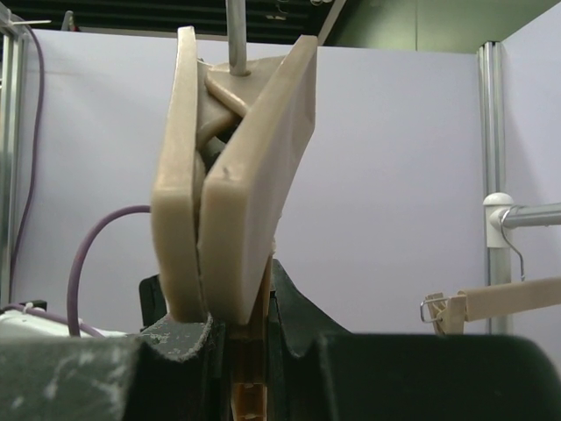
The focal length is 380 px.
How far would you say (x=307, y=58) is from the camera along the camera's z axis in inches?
4.55

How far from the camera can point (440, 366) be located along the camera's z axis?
0.108 ft

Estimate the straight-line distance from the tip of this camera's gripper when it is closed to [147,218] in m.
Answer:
0.66

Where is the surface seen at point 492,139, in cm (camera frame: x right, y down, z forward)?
(45.1, -15.1, 82.6)

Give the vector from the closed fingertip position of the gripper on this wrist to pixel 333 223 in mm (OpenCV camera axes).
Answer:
(122, 6, 661)

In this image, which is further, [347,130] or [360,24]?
[360,24]

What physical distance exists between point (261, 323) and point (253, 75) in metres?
0.07

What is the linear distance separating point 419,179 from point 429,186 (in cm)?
2.6

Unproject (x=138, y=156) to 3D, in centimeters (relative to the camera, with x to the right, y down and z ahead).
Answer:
(-29.3, -11.1, 76.8)

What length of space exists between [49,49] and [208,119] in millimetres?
872

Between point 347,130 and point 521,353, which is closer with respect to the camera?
point 521,353

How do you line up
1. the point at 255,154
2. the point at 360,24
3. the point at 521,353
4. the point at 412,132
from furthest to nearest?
the point at 360,24 > the point at 412,132 > the point at 255,154 > the point at 521,353

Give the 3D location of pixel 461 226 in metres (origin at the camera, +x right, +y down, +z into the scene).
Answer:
(0.392, 0.035, 0.838)

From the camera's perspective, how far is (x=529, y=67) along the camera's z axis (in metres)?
0.77

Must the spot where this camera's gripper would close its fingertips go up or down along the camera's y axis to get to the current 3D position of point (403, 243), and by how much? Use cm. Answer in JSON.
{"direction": "down", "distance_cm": 4.9}

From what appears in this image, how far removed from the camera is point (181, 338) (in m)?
0.07

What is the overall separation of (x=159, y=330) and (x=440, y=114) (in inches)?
34.98

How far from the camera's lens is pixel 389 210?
0.82 metres

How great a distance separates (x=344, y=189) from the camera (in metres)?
0.82

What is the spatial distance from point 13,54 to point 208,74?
856 millimetres

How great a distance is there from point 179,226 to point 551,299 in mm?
469

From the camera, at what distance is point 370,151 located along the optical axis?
2.711 feet

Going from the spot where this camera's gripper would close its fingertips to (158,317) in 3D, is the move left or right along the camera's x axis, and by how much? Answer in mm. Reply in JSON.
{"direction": "left", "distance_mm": 114}

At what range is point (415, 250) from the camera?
825 millimetres

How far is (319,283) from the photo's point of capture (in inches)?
31.47

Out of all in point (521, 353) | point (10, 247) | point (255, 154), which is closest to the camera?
point (521, 353)

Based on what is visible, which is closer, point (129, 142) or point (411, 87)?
point (129, 142)
